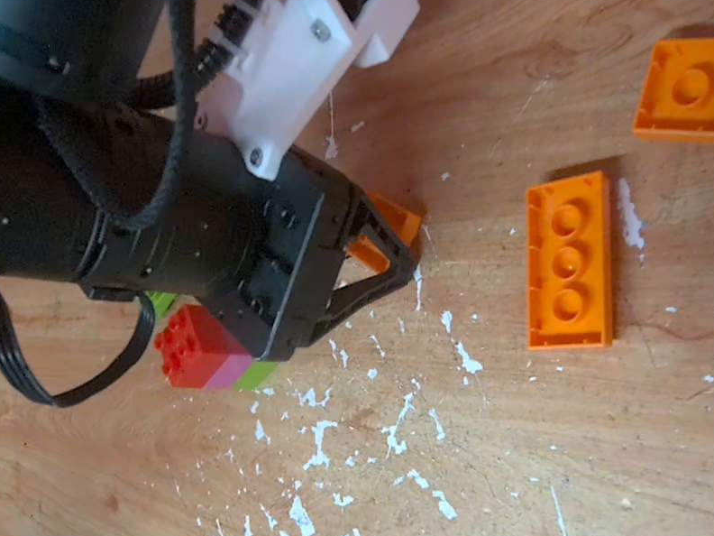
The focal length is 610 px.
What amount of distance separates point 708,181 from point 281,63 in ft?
0.528

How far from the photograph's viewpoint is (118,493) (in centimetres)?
46.3

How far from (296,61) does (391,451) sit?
0.176 metres

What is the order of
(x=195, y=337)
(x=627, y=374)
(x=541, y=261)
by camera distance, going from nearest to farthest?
(x=627, y=374), (x=541, y=261), (x=195, y=337)

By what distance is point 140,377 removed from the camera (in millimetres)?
465

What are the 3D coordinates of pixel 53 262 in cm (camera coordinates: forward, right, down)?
(19.2, -9.3, 0.0)

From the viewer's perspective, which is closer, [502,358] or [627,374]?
[627,374]

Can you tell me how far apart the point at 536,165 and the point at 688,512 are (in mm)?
147

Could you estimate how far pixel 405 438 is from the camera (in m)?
0.296

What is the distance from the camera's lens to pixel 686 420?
0.705ft

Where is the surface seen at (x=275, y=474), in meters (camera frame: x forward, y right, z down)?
(0.352, -0.048, 0.116)

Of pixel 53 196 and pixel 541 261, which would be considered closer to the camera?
pixel 53 196

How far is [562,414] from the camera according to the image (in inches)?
9.69

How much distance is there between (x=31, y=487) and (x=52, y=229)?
48.1 cm

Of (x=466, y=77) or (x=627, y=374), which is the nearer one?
(x=627, y=374)

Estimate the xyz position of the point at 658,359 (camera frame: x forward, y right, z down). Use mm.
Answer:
(225, 116, 33)

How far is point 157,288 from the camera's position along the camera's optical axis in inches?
8.72

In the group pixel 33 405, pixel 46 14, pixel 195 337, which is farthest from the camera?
pixel 33 405

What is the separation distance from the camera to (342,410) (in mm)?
325

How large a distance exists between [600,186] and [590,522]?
125 mm

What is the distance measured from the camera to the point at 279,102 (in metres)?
0.226

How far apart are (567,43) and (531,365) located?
131mm

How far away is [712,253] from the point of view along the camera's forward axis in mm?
221
